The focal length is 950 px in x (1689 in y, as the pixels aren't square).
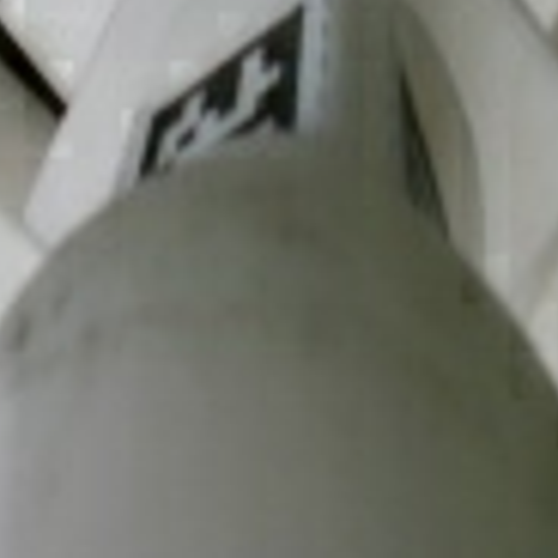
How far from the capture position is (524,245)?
13.0 centimetres

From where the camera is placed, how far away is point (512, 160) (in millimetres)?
127

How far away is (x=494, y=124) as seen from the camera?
4.97 inches

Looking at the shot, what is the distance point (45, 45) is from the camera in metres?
0.175
